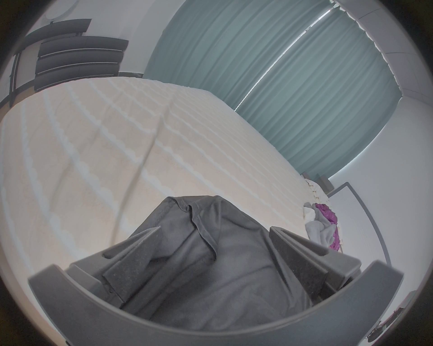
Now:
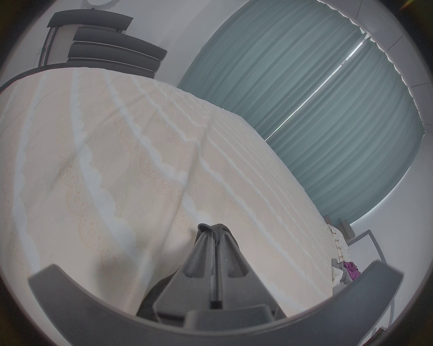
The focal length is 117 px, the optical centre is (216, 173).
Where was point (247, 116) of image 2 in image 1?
[215, 89]
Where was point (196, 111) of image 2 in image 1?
[161, 95]
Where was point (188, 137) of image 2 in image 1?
[156, 113]
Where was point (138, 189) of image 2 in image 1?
[133, 137]
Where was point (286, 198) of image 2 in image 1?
[242, 148]
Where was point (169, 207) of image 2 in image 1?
[148, 143]
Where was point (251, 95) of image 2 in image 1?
[217, 68]
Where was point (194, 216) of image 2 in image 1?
[161, 147]
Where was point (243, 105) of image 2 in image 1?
[211, 79]
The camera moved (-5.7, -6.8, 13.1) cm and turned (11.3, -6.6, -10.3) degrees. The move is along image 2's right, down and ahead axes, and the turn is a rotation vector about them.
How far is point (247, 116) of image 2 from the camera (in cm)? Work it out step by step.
In image 1: (215, 89)
Lens distortion: too large to triangulate
Estimated depth ≈ 129.6 cm
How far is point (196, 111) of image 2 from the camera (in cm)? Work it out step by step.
In image 1: (161, 95)
Lens distortion: too large to triangulate
Estimated depth ≈ 32.4 cm
